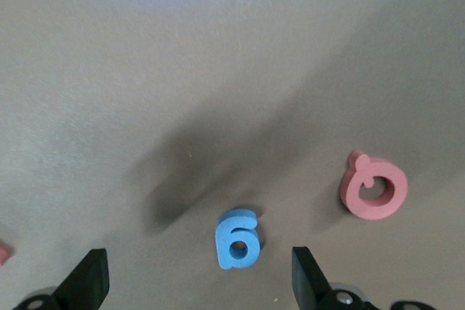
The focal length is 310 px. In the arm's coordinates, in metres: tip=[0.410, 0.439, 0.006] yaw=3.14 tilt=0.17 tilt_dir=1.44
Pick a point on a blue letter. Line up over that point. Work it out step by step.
Blue letter: pixel (238, 240)
Going straight down, the gripper lands at: (202, 237)
Offset right in the image ≈ 0.020 m
Offset up in the image ≈ -0.001 m
Image right, in the arm's axes = (cos(yaw), sin(yaw)) = (cos(3.14), sin(3.14)) = (-1.000, 0.002)
Image up, in the arm's axes = (-sin(yaw), cos(yaw)) = (-0.002, -1.000)
Move = offset right × image right + offset up × image up = 0.020 × (-1.000, 0.002) + (-0.001) × (-0.002, -1.000) = (-0.020, 0.001) m
Target = tip + move = (0.410, 0.439) + (-0.020, 0.001) = (0.390, 0.440) m
Distance to move = √((-0.020)² + 0.001²) = 0.02002 m
Lined up before the move (within 0.02 m)? 0.02002 ≥ 0.02, so no
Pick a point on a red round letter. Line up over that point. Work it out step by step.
Red round letter: pixel (373, 190)
Going straight down, the gripper lands at: (202, 237)
Offset right in the image ≈ 0.093 m
Offset up in the image ≈ 0.029 m
Image right, in the arm's axes = (cos(yaw), sin(yaw)) = (cos(3.14), sin(3.14)) = (-1.000, 0.002)
Image up, in the arm's axes = (-sin(yaw), cos(yaw)) = (-0.002, -1.000)
Move = offset right × image right + offset up × image up = 0.093 × (-1.000, 0.002) + 0.029 × (-0.002, -1.000) = (-0.093, -0.029) m
Target = tip + move = (0.410, 0.439) + (-0.093, -0.029) = (0.317, 0.410) m
Distance to move = √((-0.093)² + (-0.029)²) = 0.097 m
Lined up before the move (within 0.02 m)? 0.097 ≥ 0.02, so no
